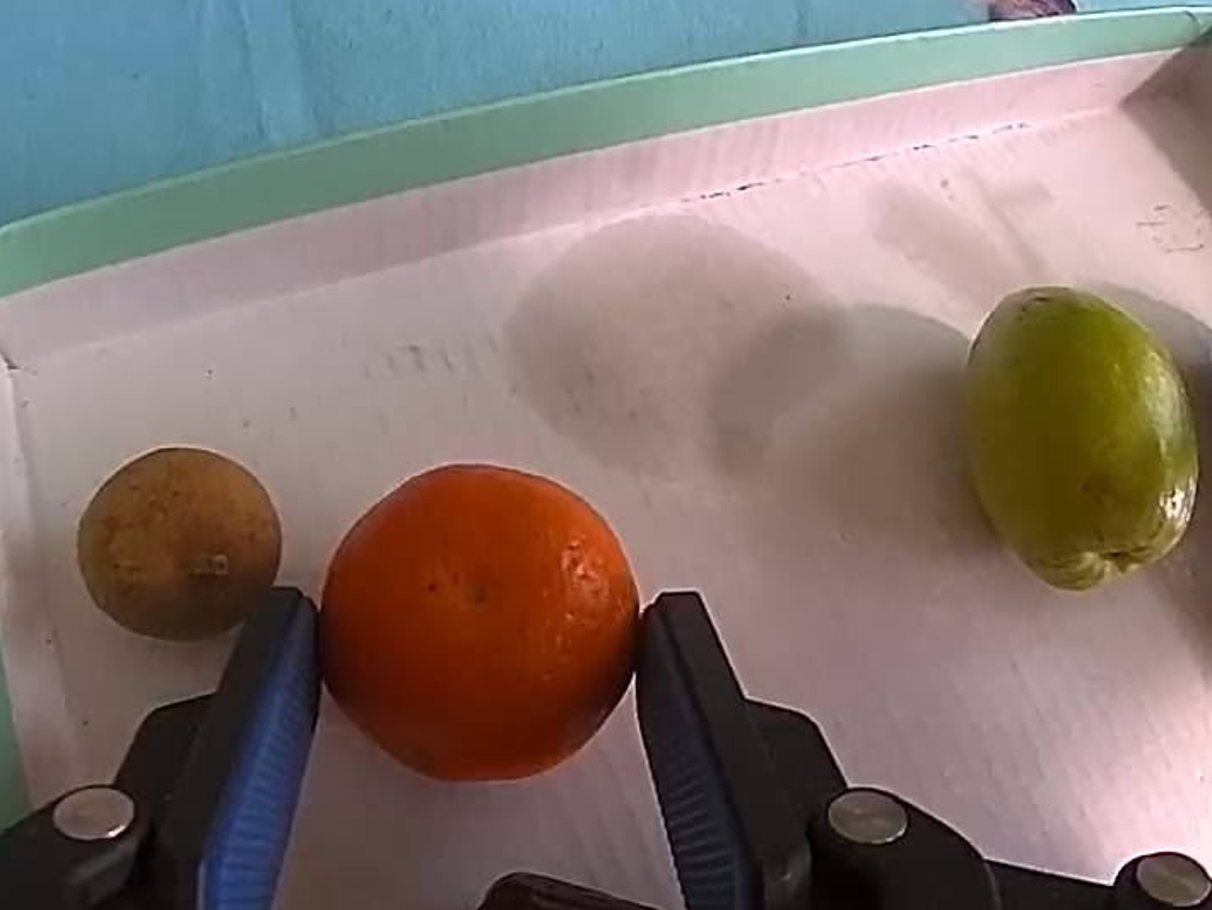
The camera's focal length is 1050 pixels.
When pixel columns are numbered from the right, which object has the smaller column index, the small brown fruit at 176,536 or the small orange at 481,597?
the small orange
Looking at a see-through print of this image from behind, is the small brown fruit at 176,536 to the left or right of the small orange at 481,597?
right
